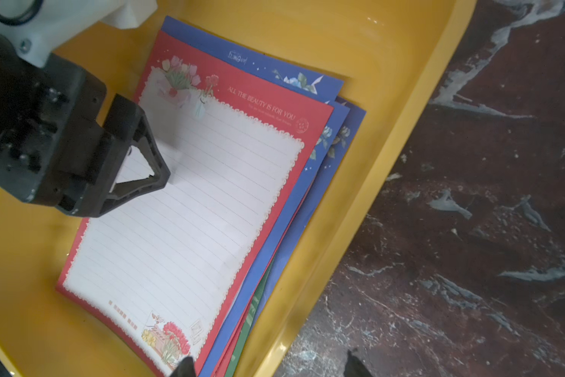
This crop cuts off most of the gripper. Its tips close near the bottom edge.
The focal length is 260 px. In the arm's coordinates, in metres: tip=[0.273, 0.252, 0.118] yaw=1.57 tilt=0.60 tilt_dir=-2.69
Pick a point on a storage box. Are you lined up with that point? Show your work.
Storage box: pixel (384, 44)
Spot straight below the gripper: (289, 336)
Gap right in the picture ~ 0.055 m
Gap up in the picture ~ 0.172 m
Picture right, in the arm's axes = (cos(yaw), sin(yaw)) = (cos(1.57), sin(1.57)) = (0.001, 1.000)
Picture up, in the arm's axes = (-sin(yaw), cos(yaw)) = (-1.000, 0.001)
Move = gap right * picture right + gap up * picture up = 0.055 * (0.001, 1.000) + 0.172 * (-1.000, 0.001) = (-0.172, 0.055) m
Goal = tip + move = (0.273, 0.252) + (-0.172, 0.055) = (0.101, 0.307) m
Distance to move = sqrt((-0.172)**2 + 0.055**2) = 0.181 m
Lined up (within 0.02 m)? 0.181 >= 0.02, so no
